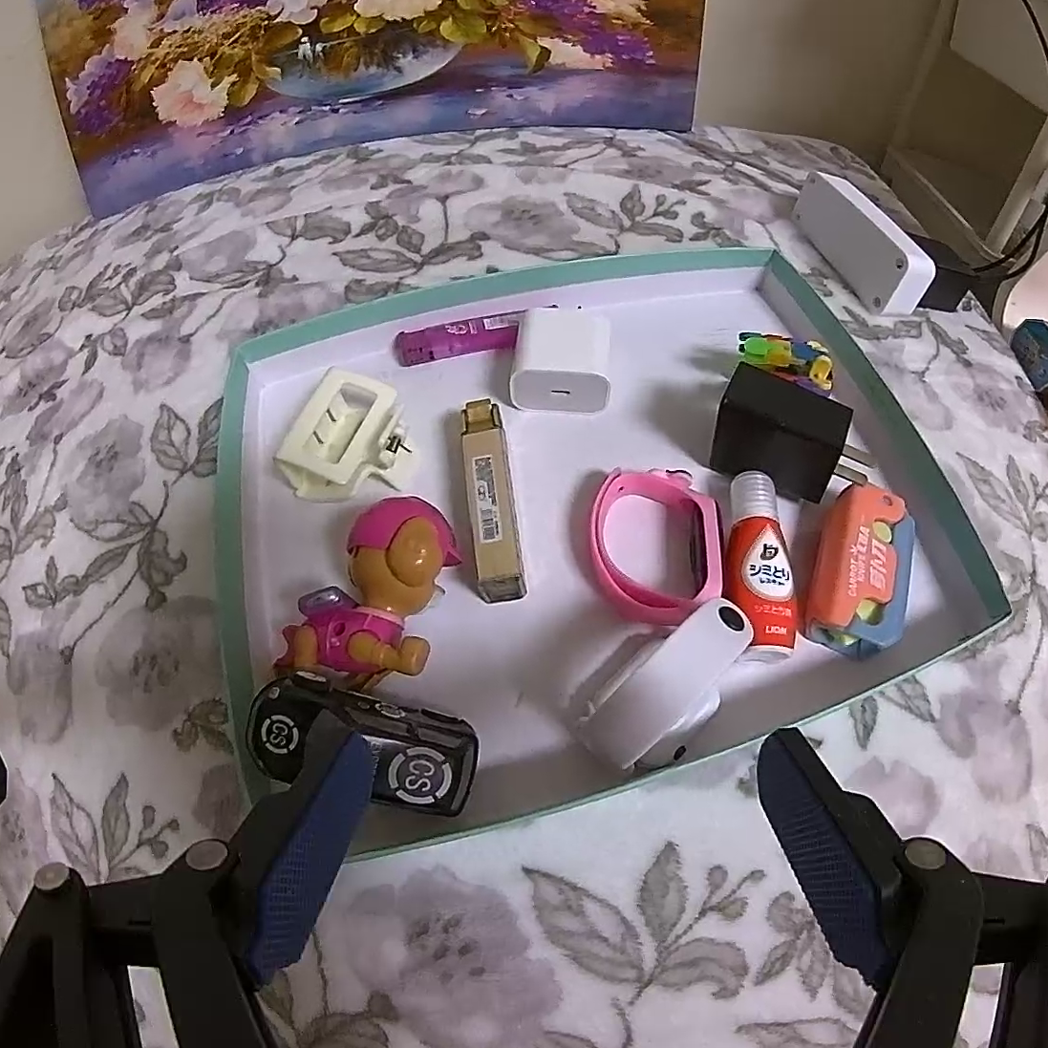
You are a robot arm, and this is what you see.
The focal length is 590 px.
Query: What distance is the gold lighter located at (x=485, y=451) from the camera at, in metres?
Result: It's about 0.217 metres away.
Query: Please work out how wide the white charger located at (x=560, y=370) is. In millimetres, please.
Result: Something like 39 millimetres.
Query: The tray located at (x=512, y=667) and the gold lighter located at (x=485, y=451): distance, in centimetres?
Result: Close to 8.1 centimetres.
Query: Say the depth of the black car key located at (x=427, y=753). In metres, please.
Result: I'd estimate 0.161 metres.
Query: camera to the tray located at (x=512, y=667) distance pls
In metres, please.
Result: I'd say 0.206 metres.
